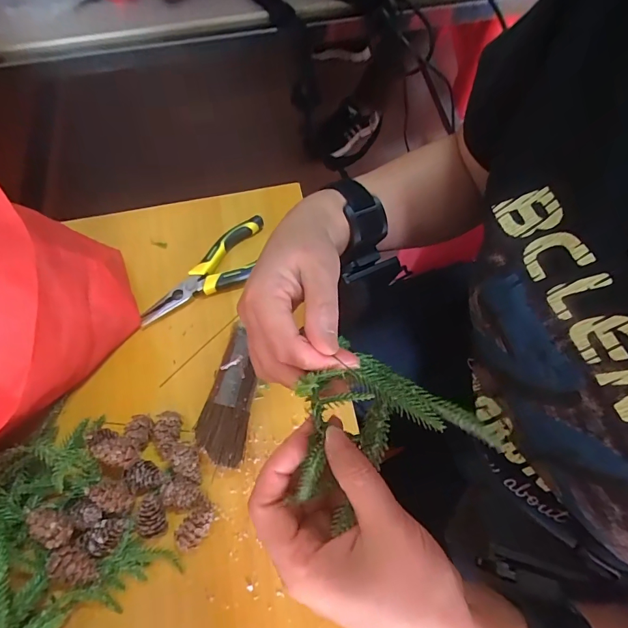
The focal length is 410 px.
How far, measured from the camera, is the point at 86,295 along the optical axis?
1.176 feet

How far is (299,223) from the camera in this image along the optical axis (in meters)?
0.275

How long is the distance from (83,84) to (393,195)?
0.492 metres

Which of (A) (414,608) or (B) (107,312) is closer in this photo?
(A) (414,608)

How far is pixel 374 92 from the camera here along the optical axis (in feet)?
3.743

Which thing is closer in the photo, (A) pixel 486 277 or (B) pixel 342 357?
(B) pixel 342 357

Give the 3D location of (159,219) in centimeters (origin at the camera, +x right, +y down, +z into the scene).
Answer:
(-17.5, -10.7, 46.5)

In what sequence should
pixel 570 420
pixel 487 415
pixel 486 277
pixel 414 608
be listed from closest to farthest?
pixel 414 608, pixel 570 420, pixel 486 277, pixel 487 415

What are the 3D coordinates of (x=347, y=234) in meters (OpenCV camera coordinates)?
(0.025, -0.059, 0.305)

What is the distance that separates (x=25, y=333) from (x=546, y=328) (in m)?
0.332

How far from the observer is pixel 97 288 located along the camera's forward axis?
36.7cm

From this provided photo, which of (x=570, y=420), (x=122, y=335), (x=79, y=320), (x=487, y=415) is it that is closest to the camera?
(x=570, y=420)

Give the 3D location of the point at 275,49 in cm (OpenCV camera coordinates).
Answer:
(-5.3, -36.7, 57.1)

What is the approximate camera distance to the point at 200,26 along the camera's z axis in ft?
1.708

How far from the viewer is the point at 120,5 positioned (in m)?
0.512

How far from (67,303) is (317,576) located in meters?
0.290

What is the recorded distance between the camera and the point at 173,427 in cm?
34.6

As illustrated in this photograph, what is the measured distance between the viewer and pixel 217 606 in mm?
308

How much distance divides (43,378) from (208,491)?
6.26 inches

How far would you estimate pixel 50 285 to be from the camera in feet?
1.093

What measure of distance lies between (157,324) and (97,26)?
405 millimetres

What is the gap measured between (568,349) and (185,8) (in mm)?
595

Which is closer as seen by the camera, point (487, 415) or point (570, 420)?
point (570, 420)
